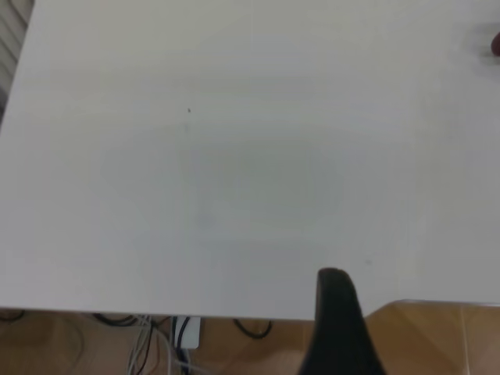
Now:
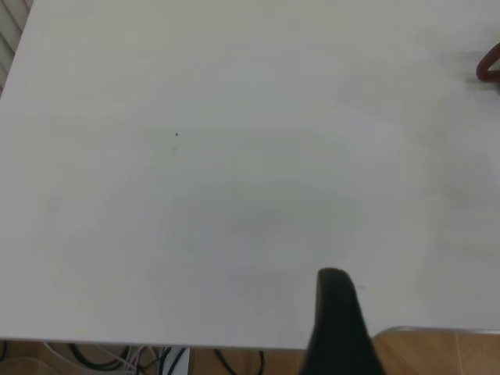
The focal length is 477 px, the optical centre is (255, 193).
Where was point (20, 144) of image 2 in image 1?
[35, 120]
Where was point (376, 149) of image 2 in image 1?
[385, 125]
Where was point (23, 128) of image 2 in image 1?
[36, 103]
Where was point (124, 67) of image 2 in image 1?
[134, 40]
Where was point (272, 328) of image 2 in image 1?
[280, 301]
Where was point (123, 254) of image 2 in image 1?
[138, 229]
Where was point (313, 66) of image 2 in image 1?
[324, 38]
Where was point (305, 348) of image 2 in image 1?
on the gripper
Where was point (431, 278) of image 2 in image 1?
[435, 254]
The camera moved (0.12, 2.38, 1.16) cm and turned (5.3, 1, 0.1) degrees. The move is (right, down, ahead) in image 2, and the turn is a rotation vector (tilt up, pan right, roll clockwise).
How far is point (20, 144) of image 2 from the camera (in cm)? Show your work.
Same point in image 1: (35, 120)
Lens distortion: small
Corrected for the turn = (35, 120) rotated by (-5.3, -1, -0.1) degrees = (27, 165)
Shift in y = 165 - 144 = 21 px
Pixels from centre = 165 - 193 = -28 px
Depth = (focal length * move down - pixels from centre * move ahead) / shift = (477 * 2.38 - (-28) * 1.16) / 21 = (1135.26 - (-32.48)) / 21 = 1167.74 / 21 = 55.6 cm
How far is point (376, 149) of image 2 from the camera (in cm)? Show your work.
Same point in image 1: (385, 125)
Lens distortion: small
Corrected for the turn = (385, 125) rotated by (-5.3, -1, -0.1) degrees = (375, 170)
Shift in y = 170 - 149 = 21 px
Pixels from centre = 170 - 193 = -23 px
Depth = (focal length * move down - pixels from centre * move ahead) / shift = (477 * 2.38 - (-23) * 1.16) / 21 = (1135.26 - (-26.68)) / 21 = 1161.94 / 21 = 55.3 cm
